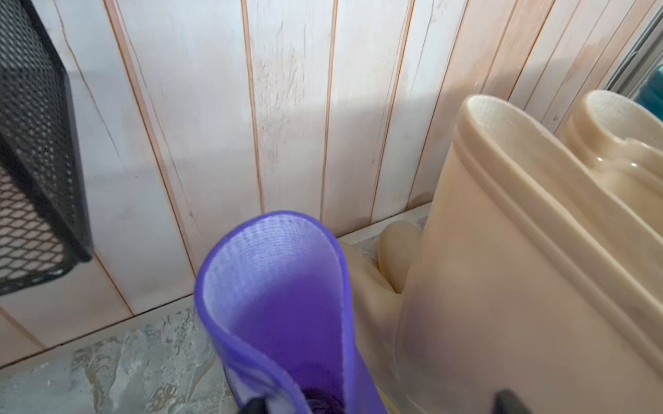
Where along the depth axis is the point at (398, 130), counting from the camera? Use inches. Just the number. 15.0
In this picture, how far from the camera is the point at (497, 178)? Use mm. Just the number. 147
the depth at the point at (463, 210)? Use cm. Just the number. 16.9
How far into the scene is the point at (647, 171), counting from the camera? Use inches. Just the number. 6.5
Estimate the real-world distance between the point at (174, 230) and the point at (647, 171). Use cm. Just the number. 35.3
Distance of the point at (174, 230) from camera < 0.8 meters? Yes.
